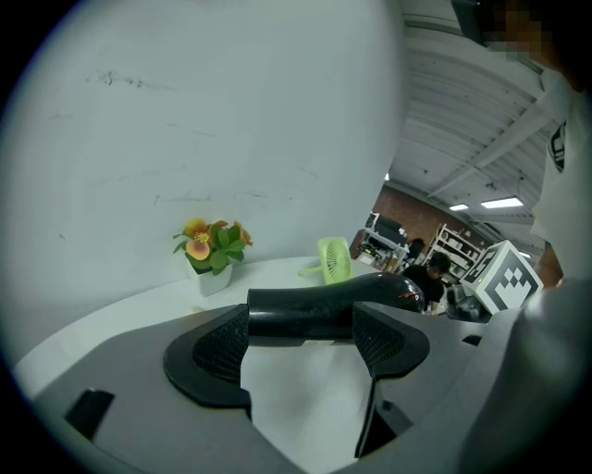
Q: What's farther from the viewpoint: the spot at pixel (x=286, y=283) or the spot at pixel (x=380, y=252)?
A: the spot at pixel (x=380, y=252)
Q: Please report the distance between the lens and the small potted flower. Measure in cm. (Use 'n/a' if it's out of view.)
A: 17.2 centimetres
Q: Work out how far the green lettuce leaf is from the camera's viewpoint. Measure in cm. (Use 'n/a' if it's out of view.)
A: n/a
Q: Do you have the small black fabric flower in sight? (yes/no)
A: no
